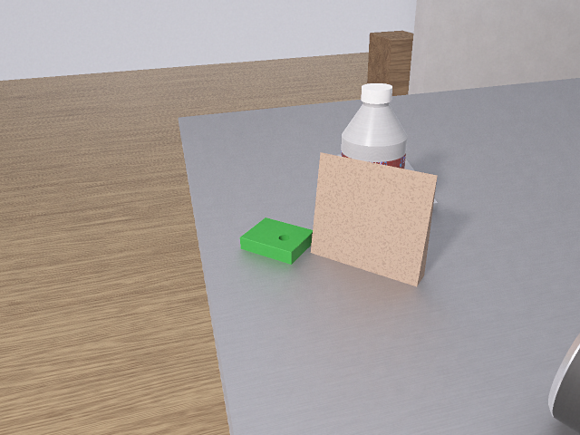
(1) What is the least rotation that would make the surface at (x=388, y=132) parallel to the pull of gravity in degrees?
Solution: 33
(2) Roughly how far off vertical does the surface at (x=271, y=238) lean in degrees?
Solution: 90
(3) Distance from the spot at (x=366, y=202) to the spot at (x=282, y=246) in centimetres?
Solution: 10
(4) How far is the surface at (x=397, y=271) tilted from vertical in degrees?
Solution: 11
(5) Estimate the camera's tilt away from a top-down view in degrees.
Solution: 61
